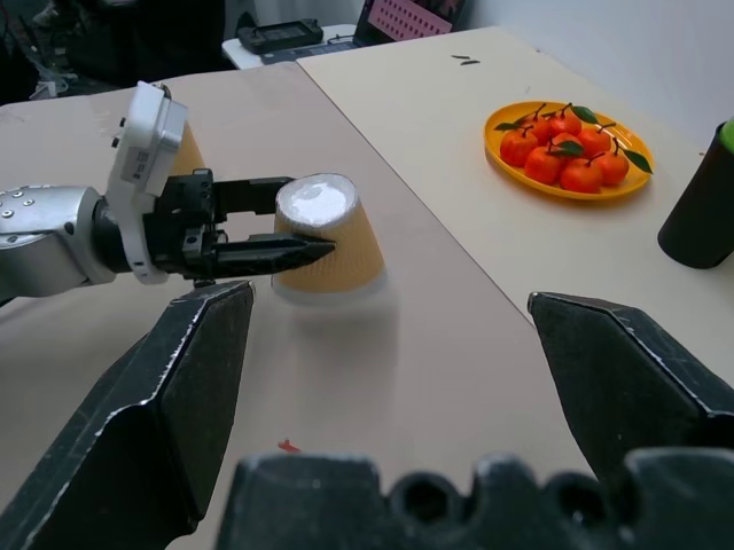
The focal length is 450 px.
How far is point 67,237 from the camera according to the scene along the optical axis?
0.810ft

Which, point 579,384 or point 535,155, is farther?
point 535,155

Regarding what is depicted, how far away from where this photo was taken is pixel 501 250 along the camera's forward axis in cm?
43.2

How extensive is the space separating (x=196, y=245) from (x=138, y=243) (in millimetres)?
32

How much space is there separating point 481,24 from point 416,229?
2.020 feet

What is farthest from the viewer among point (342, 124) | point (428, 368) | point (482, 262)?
point (342, 124)

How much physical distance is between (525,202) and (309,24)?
0.92 m

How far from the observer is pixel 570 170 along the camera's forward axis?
474 millimetres

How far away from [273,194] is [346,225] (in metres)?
0.06

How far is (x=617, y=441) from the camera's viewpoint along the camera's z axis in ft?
0.23

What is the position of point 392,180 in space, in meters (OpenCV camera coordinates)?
(0.032, -0.102, 0.497)

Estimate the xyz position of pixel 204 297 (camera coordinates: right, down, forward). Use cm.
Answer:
(-2.8, 0.4, 7.9)

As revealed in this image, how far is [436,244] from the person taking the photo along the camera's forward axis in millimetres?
432

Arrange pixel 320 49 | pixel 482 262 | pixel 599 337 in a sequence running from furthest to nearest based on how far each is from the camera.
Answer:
pixel 320 49, pixel 482 262, pixel 599 337

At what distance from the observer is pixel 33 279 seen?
0.25 meters

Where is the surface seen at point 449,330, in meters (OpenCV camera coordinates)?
(0.068, 0.046, 0.364)

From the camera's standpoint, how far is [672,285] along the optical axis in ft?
1.34

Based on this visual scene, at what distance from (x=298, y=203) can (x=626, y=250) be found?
32.6 cm

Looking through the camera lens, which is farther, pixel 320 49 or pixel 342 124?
pixel 320 49

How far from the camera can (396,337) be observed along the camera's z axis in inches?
14.00

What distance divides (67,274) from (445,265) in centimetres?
29.1

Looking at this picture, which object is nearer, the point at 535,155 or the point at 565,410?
the point at 565,410

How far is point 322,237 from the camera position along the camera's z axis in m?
0.31
